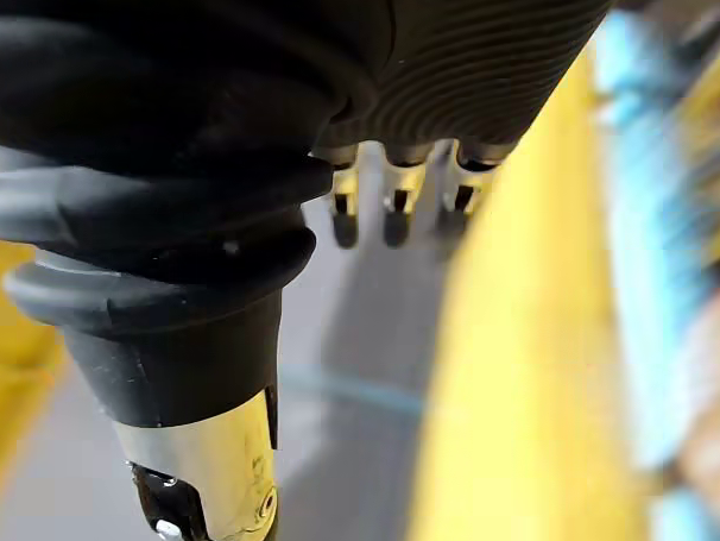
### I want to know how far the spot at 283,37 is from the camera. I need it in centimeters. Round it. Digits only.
4

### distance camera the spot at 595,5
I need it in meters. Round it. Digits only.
0.06

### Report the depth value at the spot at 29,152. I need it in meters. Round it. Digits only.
0.04

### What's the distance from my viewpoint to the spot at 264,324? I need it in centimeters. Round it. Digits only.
6

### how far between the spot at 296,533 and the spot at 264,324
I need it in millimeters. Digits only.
142

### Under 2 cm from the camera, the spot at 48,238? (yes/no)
no

